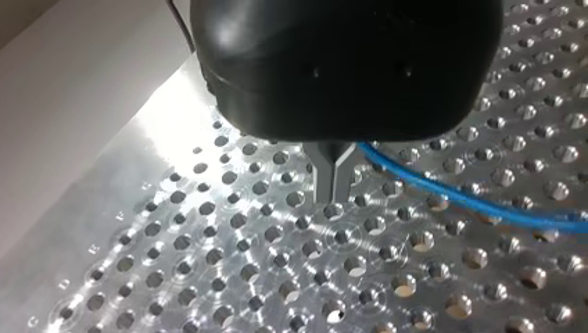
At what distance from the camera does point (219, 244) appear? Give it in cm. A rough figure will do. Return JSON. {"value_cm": 19}
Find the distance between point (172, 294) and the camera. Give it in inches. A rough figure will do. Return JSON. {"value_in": 7}
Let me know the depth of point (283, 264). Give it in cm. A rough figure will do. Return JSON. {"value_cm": 18}
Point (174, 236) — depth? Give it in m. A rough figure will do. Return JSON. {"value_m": 0.20}
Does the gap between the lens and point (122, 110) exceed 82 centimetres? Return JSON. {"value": true}
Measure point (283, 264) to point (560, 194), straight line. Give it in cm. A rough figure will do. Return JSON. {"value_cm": 11}
